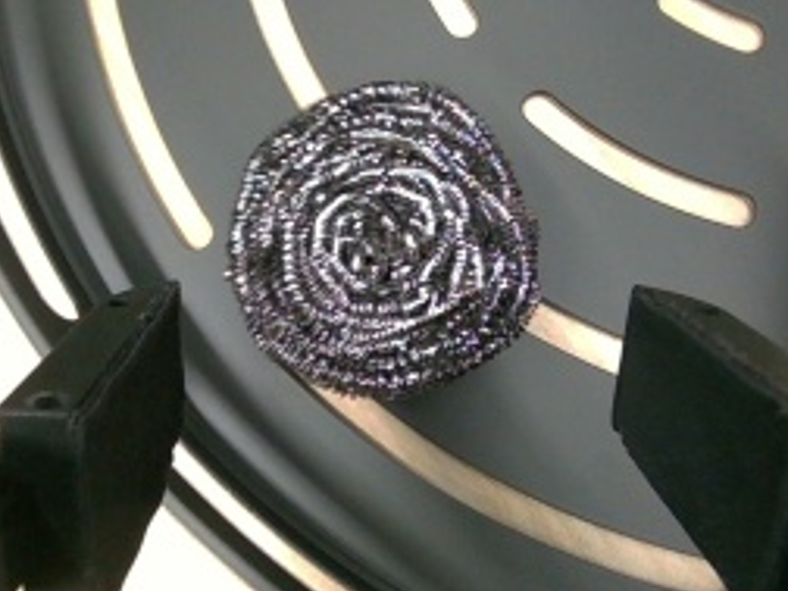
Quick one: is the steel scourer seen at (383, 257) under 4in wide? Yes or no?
Yes.
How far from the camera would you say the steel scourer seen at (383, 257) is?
The camera sees the steel scourer seen at (383, 257) at a depth of 4.7in.
